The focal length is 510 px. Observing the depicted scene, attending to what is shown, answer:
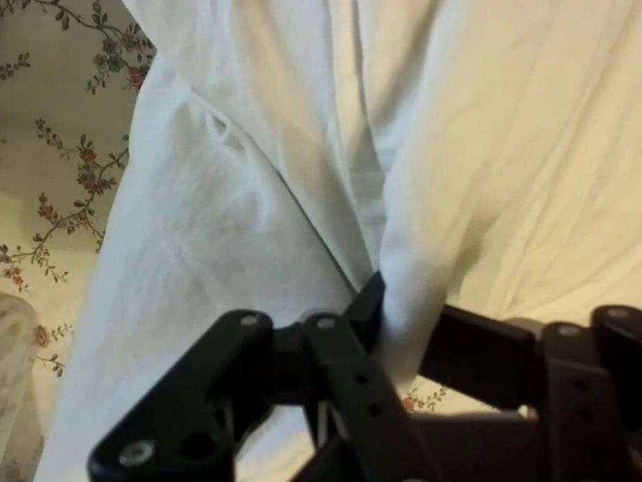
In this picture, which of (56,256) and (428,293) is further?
(56,256)

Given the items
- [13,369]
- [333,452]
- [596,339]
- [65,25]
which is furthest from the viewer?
[13,369]

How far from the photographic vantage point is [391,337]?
0.404ft

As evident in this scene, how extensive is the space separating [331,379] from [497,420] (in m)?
0.031

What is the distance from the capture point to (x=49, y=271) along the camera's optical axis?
1.656 feet

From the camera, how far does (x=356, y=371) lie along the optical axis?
10.0cm

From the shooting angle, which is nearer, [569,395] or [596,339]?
[569,395]

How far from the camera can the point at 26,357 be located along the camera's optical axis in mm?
533

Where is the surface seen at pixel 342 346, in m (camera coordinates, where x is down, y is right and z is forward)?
(0.023, 0.005, 0.112)

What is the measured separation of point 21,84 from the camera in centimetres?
44.7

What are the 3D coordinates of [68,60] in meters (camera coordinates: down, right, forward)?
(-0.162, -0.226, 0.448)

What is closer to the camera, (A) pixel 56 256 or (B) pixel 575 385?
(B) pixel 575 385

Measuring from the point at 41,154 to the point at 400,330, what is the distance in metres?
0.444

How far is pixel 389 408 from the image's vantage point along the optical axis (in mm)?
90

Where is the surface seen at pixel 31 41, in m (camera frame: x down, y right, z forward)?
(-0.176, -0.255, 0.438)

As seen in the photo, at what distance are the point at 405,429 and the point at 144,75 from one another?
18.07 inches

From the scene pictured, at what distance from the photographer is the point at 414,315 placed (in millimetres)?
142

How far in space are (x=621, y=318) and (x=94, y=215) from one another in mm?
472

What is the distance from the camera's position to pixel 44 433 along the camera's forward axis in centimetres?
56.3

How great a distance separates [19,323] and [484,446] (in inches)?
21.65

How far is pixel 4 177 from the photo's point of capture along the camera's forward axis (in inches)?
18.37

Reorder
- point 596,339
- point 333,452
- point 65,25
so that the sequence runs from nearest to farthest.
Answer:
point 333,452
point 596,339
point 65,25

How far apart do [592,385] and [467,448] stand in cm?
2.6
